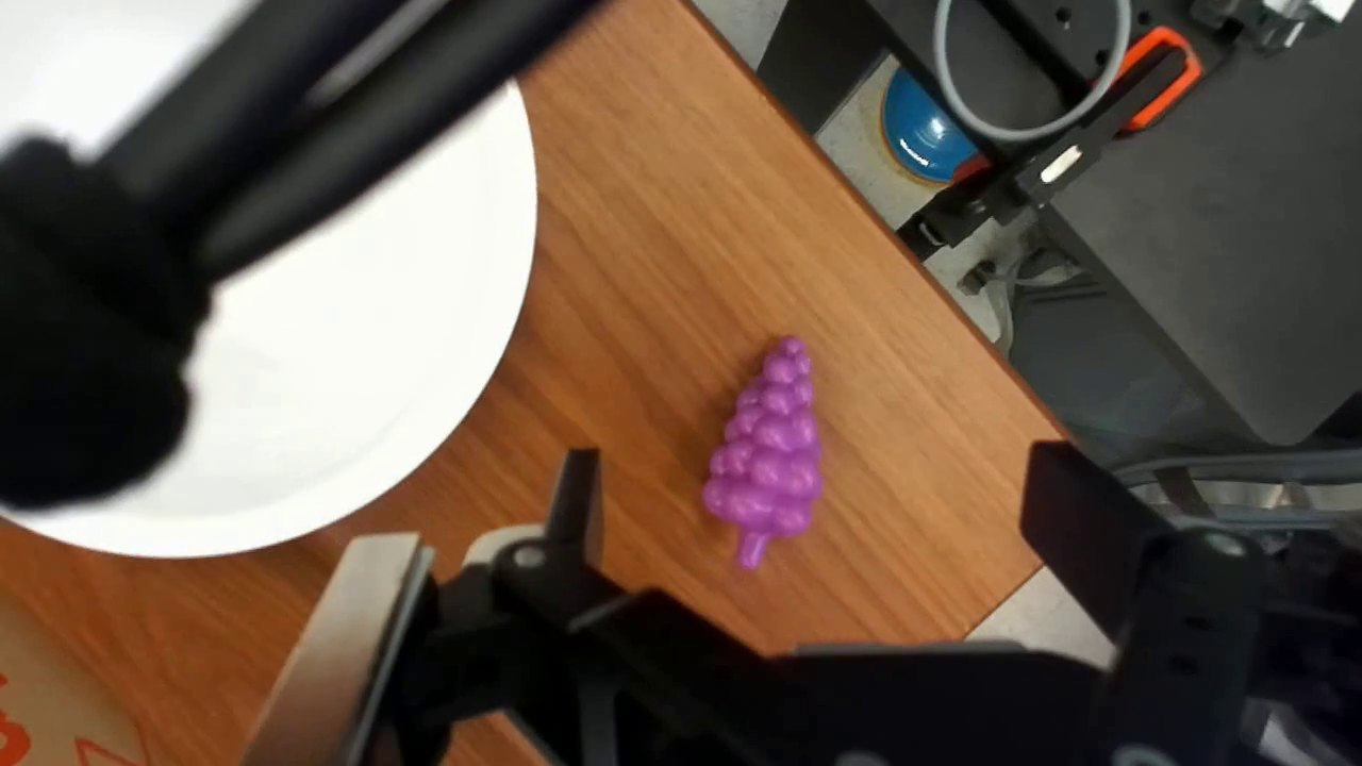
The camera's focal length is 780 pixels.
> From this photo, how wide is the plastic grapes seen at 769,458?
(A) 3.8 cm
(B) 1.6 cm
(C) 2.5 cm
A
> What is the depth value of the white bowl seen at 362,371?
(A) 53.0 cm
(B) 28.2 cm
B
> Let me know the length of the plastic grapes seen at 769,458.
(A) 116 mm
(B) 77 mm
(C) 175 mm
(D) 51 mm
B
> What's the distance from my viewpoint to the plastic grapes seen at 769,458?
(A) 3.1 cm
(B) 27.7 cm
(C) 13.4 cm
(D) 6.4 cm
B
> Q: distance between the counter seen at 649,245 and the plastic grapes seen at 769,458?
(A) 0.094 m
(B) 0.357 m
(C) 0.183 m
A
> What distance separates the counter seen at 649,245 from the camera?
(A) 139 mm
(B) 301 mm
B
